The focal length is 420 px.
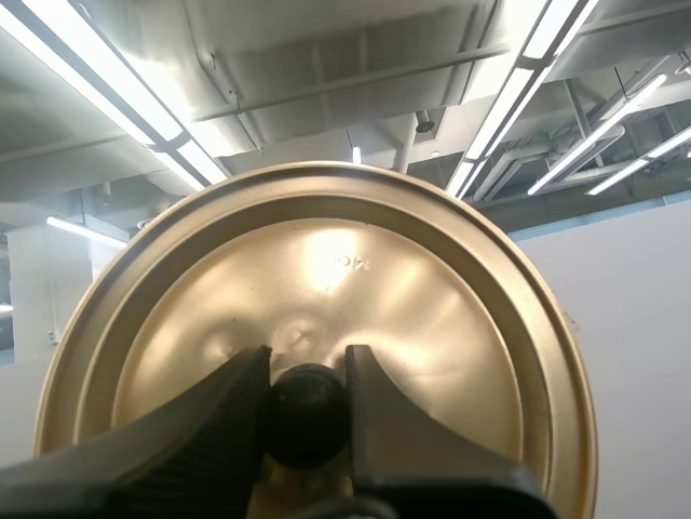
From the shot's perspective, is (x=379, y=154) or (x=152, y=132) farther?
(x=379, y=154)

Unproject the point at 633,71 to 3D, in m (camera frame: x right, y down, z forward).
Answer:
(2.127, -1.417, 3.156)

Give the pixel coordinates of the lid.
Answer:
(325,261)

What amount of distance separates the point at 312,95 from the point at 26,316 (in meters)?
3.025

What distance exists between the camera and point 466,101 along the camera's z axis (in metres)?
2.560

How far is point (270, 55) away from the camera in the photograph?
1.869 metres

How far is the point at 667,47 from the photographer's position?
247.2 cm

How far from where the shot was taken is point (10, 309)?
3.549 meters

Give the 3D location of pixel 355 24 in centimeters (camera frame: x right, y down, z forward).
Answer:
(1.1, -100.8, 179.7)

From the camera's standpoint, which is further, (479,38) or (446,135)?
(446,135)

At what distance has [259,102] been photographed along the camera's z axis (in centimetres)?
215.2

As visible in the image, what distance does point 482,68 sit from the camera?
2.268 metres

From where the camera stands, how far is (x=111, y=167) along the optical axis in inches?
96.50

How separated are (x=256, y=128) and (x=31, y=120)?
3.459 feet

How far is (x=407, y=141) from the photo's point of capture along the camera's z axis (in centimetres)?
326.6

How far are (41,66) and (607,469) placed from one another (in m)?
2.191

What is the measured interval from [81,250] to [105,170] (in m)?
1.331

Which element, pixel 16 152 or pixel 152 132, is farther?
pixel 16 152
